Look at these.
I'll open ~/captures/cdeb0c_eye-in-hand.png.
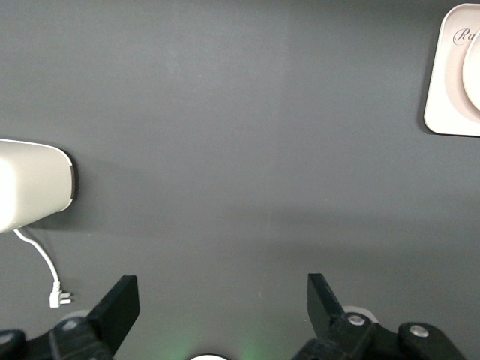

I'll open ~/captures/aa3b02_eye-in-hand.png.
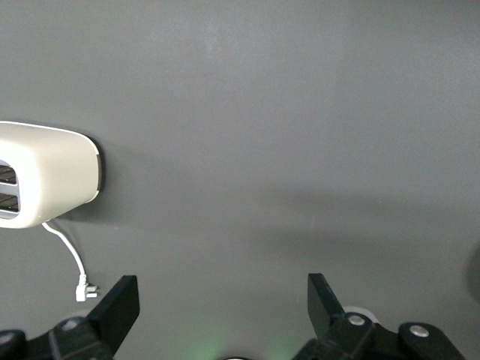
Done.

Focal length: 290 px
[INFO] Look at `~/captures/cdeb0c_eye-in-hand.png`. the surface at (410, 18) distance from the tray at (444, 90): 14.5 centimetres
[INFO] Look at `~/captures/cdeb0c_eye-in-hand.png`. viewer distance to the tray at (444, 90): 53.5 centimetres
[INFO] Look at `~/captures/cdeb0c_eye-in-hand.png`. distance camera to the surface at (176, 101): 55.8 centimetres
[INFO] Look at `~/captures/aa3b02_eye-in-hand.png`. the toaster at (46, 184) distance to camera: 40.6 centimetres
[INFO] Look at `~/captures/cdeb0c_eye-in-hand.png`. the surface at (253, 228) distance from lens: 60.3 centimetres
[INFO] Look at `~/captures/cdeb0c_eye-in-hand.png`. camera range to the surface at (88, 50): 54.5 centimetres
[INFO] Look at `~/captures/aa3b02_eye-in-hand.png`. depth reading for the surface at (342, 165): 50.2 centimetres
